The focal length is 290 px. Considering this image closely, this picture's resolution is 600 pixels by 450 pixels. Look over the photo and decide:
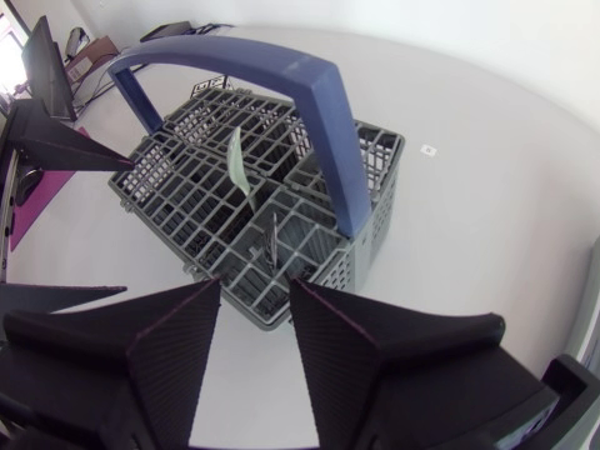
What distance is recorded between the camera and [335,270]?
0.501 feet

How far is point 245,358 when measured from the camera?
0.780ft

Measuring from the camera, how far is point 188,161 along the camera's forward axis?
0.677 feet

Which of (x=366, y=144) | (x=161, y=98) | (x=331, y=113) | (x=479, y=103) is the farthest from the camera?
(x=161, y=98)

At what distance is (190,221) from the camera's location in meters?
0.175

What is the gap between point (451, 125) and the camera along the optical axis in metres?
0.329

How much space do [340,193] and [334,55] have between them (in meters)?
0.473

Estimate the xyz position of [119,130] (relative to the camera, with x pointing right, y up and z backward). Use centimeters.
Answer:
(-40.0, 21.2, -51.9)

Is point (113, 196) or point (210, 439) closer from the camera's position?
point (210, 439)

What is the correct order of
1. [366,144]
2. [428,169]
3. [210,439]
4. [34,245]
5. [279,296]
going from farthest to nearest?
[34,245] → [428,169] → [210,439] → [366,144] → [279,296]

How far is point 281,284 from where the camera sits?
0.145m

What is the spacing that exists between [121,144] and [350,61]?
1.573ft

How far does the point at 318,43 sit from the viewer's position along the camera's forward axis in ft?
1.703

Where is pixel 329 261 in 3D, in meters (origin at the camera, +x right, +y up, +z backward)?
(0.015, -0.019, -0.147)

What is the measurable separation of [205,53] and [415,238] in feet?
0.795

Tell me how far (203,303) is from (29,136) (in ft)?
0.476

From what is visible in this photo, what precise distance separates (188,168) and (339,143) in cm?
14.6

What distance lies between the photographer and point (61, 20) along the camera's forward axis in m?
1.249

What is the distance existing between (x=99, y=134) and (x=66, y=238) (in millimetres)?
312

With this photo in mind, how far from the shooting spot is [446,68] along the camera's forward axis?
1.311 ft

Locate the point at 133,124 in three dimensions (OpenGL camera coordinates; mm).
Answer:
(-359, 220, -516)

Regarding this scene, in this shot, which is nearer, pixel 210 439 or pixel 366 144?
pixel 366 144

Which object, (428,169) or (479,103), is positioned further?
(479,103)
